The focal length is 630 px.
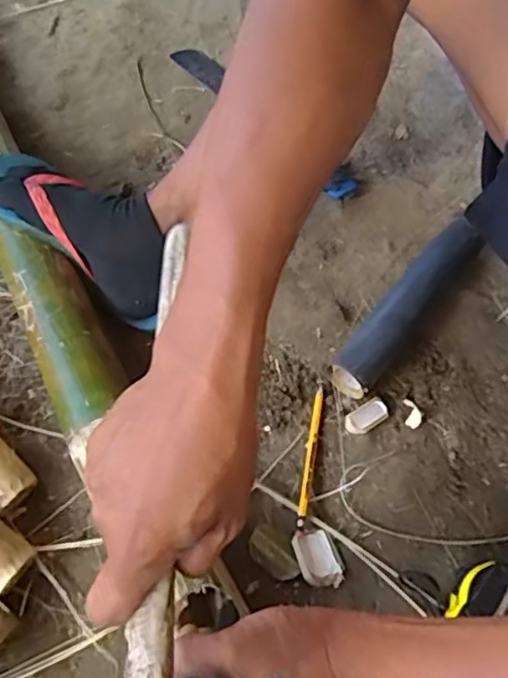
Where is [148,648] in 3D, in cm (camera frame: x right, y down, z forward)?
(-4.8, 13.9, 29.7)

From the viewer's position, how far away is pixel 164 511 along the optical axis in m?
0.294

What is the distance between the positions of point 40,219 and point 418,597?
49.9 cm

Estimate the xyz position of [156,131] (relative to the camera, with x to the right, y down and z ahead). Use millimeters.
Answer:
(-133, -284, 832)

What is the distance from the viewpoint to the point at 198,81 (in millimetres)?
880

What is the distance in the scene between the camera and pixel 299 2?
0.289 metres

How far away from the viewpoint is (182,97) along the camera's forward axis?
862mm

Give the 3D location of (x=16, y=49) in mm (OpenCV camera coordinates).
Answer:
(-361, -441, 917)

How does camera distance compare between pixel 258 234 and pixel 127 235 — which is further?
pixel 127 235

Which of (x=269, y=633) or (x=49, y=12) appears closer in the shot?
(x=269, y=633)

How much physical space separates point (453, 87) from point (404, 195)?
0.647 feet

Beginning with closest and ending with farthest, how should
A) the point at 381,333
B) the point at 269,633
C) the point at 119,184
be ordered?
the point at 269,633 < the point at 381,333 < the point at 119,184

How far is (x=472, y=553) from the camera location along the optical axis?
0.559 meters

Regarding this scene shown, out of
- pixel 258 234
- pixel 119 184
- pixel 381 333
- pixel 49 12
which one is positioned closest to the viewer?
pixel 258 234

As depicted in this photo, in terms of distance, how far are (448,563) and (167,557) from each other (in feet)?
1.111

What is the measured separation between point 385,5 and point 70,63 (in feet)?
2.296

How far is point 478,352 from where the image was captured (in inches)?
25.89

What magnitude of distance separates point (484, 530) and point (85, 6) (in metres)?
0.910

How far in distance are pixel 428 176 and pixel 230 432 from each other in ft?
1.941

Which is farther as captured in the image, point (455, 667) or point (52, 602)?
point (52, 602)

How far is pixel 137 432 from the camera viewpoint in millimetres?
311

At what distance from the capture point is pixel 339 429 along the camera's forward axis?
61.3cm

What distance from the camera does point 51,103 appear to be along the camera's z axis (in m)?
0.844
